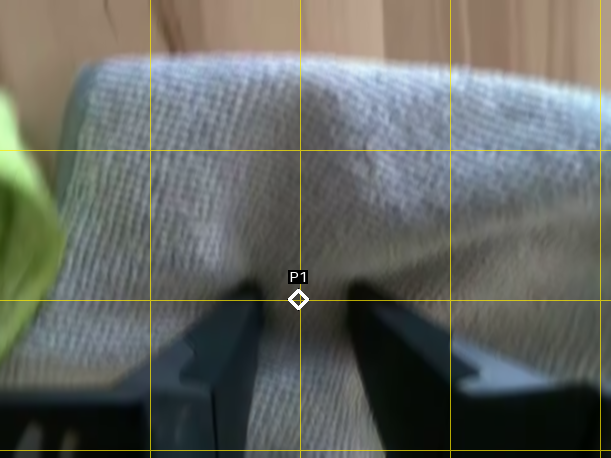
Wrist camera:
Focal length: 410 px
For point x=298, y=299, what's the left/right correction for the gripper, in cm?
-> left 0.2 cm
